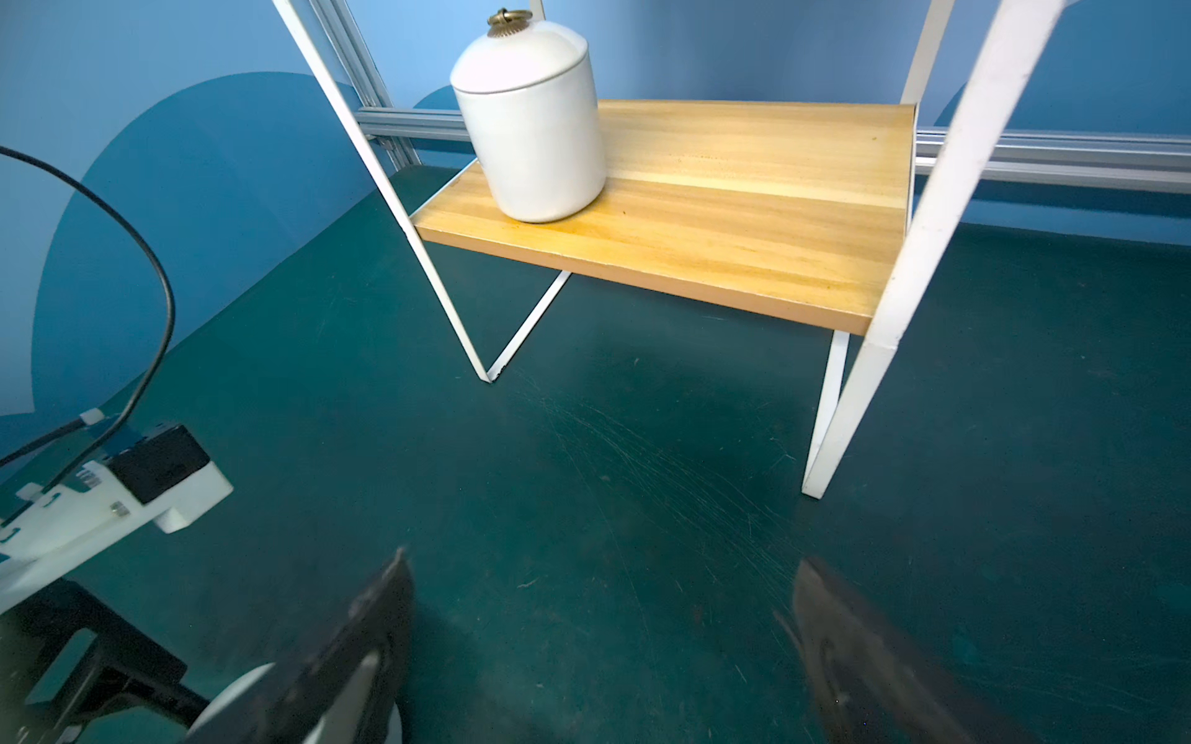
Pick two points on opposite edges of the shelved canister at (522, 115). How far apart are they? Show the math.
True size ≈ 7.5 cm
Edges: (465, 126), (597, 103)
Size in the image = √((597 − 465)² + (126 − 103)²) = 134 px
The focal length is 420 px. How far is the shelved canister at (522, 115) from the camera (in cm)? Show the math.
Depth = focal length × true size ÷ size in the image = 420 × 7.5 ÷ 134 = 23.5 cm
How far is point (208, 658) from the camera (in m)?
0.289
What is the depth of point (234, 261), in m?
0.581
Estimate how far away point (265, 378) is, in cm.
46.6
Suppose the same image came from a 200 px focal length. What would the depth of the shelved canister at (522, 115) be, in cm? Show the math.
Depth = focal length × true size ÷ size in the image = 200 × 7.5 ÷ 134 = 11.2 cm
